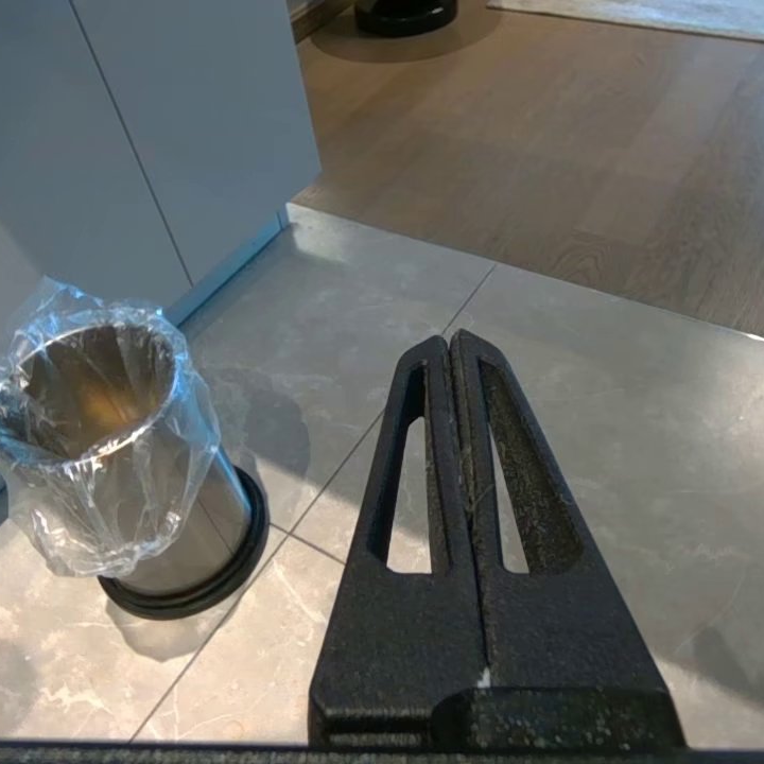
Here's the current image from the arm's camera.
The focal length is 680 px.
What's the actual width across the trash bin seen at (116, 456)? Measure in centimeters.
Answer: about 20.7 centimeters
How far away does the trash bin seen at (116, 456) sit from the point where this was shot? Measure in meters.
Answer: about 0.630 meters
